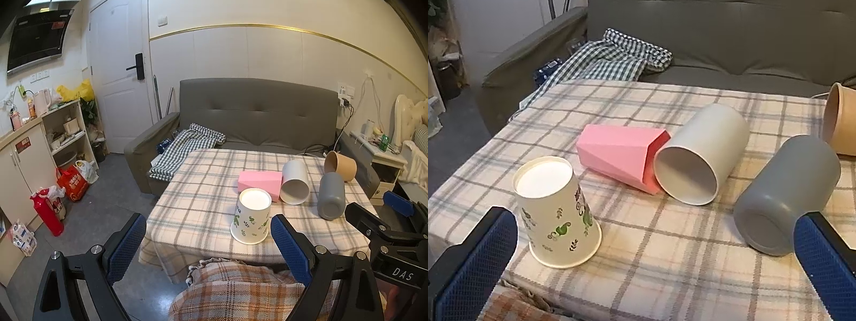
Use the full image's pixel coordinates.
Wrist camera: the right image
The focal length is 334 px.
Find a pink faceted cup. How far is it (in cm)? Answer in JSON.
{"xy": [622, 155], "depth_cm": 32.9}
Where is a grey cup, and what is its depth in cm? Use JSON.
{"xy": [787, 193], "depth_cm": 24.4}
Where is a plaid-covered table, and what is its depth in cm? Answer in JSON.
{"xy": [701, 255], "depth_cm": 27.3}
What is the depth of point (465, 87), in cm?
194.1
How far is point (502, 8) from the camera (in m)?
1.547
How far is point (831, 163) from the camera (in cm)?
27.4
